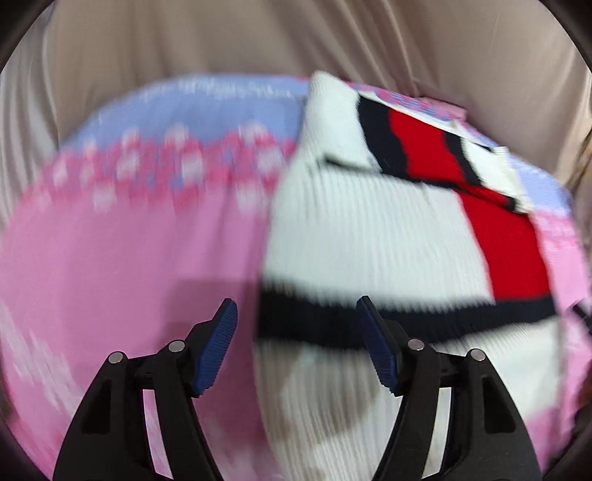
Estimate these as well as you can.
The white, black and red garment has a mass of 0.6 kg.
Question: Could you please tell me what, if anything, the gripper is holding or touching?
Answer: Nothing that can be seen

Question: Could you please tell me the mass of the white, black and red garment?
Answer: 0.6 kg

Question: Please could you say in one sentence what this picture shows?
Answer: The picture shows a white, black and red garment laid on a patterned pink and blue cloth, with black and blue gripper fingers in front of it.

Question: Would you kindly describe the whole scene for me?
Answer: A mostly white garment with black and red sections lies partly folded on a pink and blue patterned cloth. Light-coloured fabric hangs in folds behind it. Black gripper parts with blue pads are visible in the foreground.

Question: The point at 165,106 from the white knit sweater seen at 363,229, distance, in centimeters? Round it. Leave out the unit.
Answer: 34

